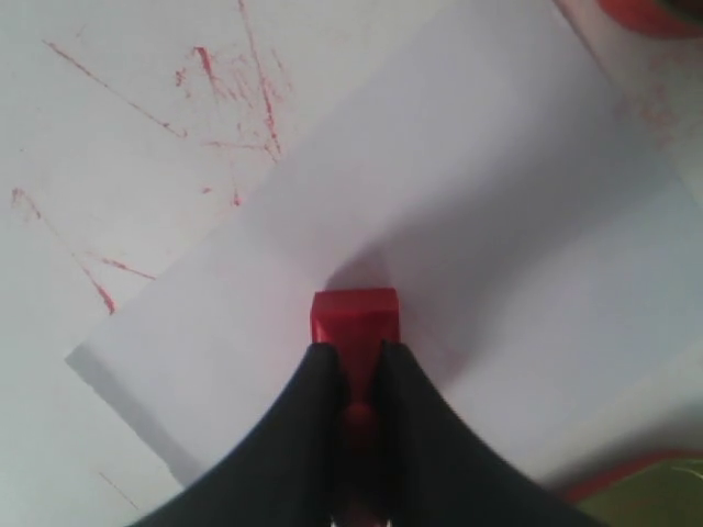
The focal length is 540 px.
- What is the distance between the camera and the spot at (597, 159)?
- 5.4 inches
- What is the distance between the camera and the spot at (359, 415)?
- 3.9 inches
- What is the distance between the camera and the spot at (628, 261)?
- 5.6 inches
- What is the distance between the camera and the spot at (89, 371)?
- 5.9 inches
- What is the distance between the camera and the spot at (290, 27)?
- 5.2 inches
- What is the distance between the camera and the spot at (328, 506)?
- 2.4 inches
